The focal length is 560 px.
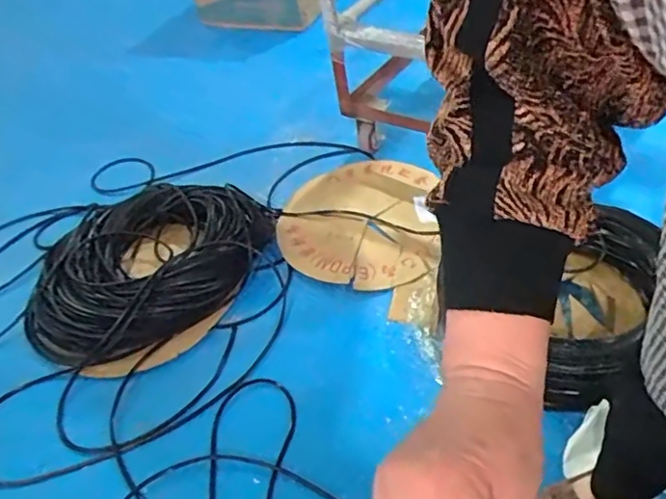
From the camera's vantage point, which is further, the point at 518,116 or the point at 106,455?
the point at 106,455

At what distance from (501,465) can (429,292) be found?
0.978m

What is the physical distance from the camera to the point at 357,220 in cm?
140.9

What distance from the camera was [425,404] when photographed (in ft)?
3.516

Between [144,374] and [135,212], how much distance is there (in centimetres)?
48.0

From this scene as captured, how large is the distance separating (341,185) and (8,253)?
2.906 feet

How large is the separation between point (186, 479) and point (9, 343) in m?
0.609

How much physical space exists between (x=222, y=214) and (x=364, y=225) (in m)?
0.350

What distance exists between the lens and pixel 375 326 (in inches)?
46.60

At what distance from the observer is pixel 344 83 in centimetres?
148.0

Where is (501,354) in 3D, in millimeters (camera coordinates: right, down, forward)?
(84, 52, 276)

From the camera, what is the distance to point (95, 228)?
1.431 m

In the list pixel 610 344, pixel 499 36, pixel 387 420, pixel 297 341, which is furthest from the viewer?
pixel 297 341

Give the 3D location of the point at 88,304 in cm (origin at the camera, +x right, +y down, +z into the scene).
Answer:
(-51.1, 11.6, 120.9)

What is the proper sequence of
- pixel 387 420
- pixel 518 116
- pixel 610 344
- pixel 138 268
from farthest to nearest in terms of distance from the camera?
pixel 138 268
pixel 387 420
pixel 610 344
pixel 518 116

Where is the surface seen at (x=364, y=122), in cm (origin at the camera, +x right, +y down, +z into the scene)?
(9.0, -35.5, 156.9)

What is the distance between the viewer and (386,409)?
1.071 meters

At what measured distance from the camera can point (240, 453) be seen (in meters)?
1.029

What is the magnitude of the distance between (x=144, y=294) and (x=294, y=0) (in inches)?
56.53

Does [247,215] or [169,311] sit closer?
[169,311]

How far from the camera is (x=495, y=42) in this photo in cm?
27.4

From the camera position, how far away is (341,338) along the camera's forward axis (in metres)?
1.179

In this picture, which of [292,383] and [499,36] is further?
[292,383]
